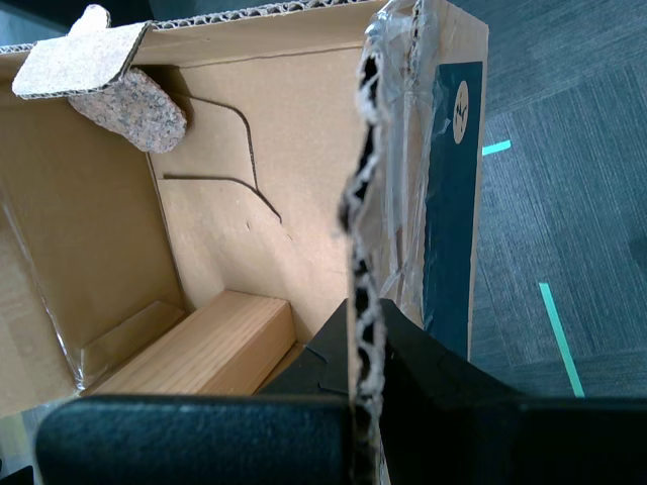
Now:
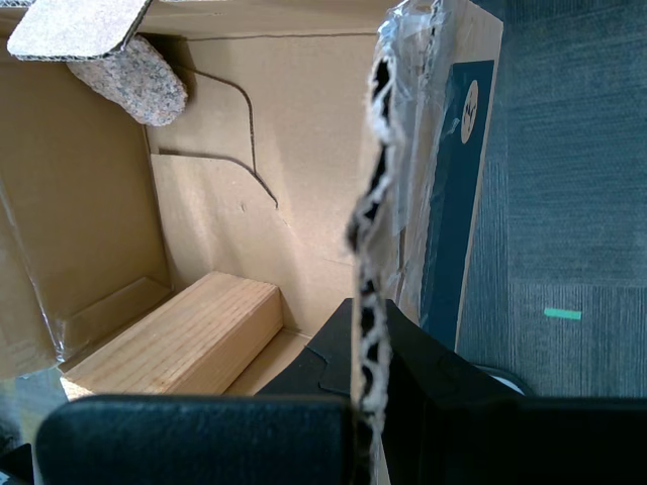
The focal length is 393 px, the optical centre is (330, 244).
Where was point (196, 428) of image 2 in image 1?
on the gripper
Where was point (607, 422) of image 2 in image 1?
on the gripper
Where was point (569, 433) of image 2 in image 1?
on the gripper
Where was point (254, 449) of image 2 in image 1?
on the gripper
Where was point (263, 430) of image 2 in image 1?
on the gripper
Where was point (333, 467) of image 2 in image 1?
on the gripper
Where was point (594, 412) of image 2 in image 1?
on the gripper
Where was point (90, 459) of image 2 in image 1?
on the gripper
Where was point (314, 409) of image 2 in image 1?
on the gripper
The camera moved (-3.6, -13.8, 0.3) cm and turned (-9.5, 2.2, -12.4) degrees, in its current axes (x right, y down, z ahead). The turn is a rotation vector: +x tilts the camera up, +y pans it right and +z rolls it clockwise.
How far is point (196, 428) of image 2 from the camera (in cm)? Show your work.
Same point in image 1: it moves with the camera, so can't triangulate
Depth by eye ≈ 3.5 cm
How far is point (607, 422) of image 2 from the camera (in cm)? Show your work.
Same point in image 1: it moves with the camera, so can't triangulate
Depth by eye ≈ 3.5 cm
